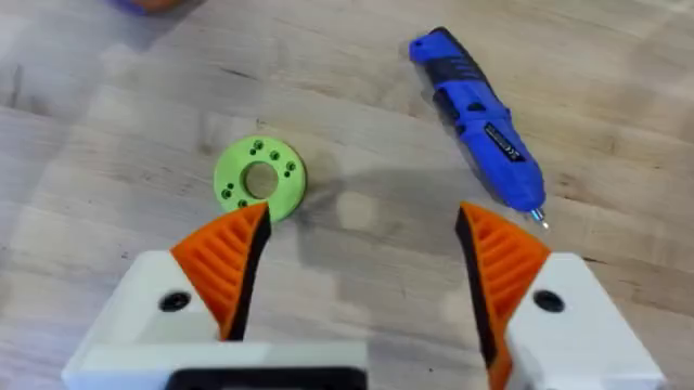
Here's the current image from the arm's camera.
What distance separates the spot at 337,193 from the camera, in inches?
16
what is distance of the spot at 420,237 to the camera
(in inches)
17
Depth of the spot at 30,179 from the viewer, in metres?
0.40
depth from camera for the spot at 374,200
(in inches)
16
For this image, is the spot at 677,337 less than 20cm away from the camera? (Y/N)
N
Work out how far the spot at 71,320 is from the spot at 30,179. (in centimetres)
15
